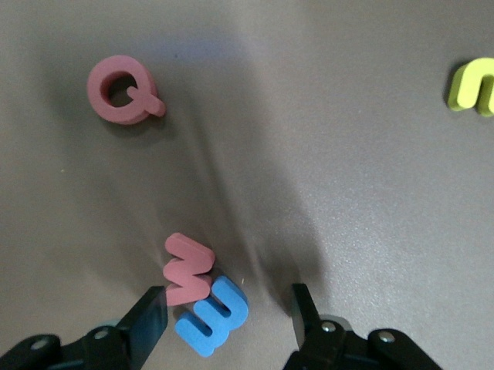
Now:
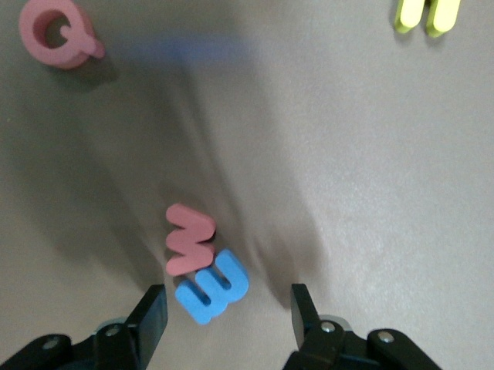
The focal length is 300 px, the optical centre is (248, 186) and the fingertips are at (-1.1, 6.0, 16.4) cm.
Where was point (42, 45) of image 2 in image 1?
[107, 103]
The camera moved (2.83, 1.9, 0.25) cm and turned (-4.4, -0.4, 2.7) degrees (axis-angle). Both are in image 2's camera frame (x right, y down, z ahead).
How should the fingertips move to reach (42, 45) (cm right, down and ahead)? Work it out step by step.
Same point in image 1: (107, 103)
Lens distortion: small
Without the rotation = (107, 103) rotated by (4.4, 0.4, -2.7) degrees = (102, 85)
Disparity in x = 102 - 42 = 60 px
Pixels from centre = 102 - 248 = -146 px
Depth = (focal length * move right - pixels from centre * move ahead) / disparity = (300 * 2.83 - (-146) * 0.25) / 60 = (849 - (-36.5)) / 60 = 885.5 / 60 = 14.8 cm
Right of the camera = (x - centre x) * depth / focal length = (42 - 248) * 14.8 / 300 = -10.2 cm
Down from the camera = (y - centre y) * depth / focal length = (45 - 186) * 14.8 / 300 = -7.0 cm
From the fingertips = (right, down, depth) - fingertips = (-10.2, -7.0, 14.8) - (-1.1, 6.0, 16.4) = (-9.1, -13.0, -1.6) cm
Between the fingers? no
